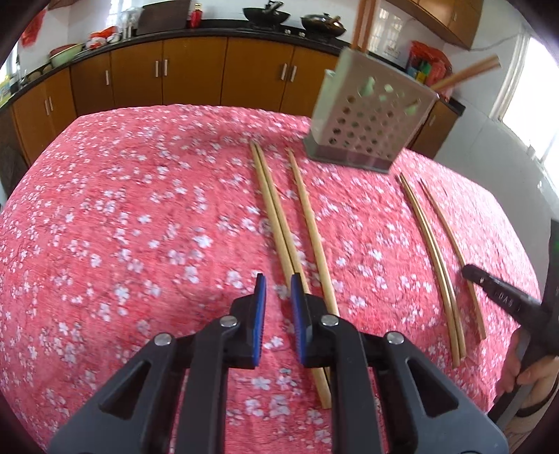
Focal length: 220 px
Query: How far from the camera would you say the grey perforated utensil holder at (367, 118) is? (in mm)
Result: 205
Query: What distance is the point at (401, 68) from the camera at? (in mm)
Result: 1347
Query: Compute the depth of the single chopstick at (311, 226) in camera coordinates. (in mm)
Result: 178
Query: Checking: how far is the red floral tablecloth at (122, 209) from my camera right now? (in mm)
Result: 151
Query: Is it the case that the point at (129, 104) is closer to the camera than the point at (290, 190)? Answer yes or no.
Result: No.
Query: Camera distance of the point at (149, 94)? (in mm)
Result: 957
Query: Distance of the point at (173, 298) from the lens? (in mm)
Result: 121
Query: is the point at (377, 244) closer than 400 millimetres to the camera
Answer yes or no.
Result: Yes.
